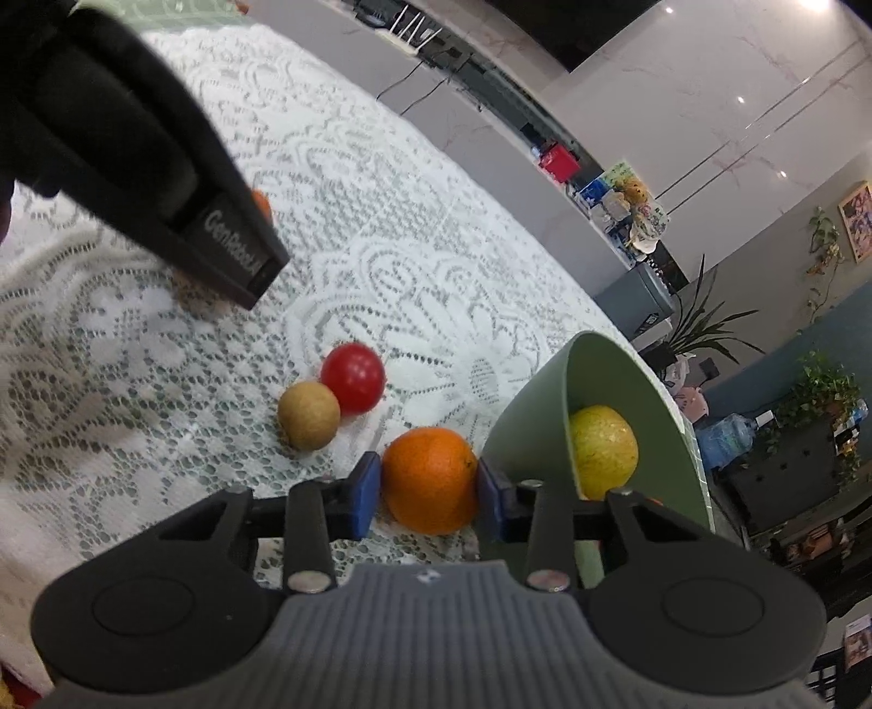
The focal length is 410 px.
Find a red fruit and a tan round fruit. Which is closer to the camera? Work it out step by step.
Red fruit: pixel (352, 376), depth ~ 17.5 cm
Tan round fruit: pixel (309, 415), depth ~ 15.3 cm
Depths: 15.3 < 17.5
Closer to the camera: tan round fruit
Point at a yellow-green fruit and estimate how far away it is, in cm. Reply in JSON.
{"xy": [601, 451], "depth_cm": 22.8}
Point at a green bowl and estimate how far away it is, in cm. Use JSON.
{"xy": [524, 425], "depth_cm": 17.5}
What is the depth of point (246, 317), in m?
0.181
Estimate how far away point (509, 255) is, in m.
0.428
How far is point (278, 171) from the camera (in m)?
0.249
